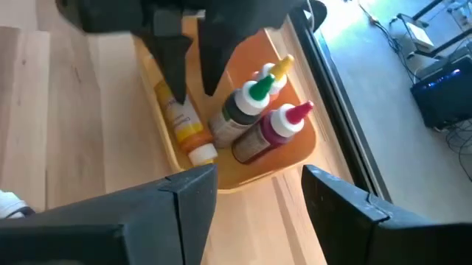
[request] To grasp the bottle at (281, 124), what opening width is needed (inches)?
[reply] 1.2 inches
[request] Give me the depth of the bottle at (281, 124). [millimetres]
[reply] 209 millimetres
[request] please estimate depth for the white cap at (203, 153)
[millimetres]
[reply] 241 millimetres
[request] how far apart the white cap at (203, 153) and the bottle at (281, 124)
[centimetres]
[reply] 8.4 centimetres
